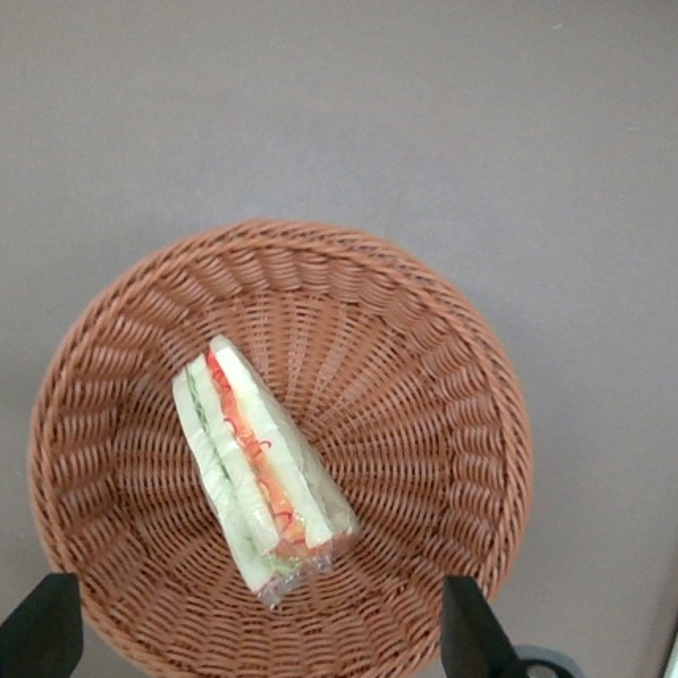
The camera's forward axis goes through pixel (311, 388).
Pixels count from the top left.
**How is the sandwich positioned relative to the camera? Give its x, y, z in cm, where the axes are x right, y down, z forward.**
(-1.3, 6.0, 29.1)

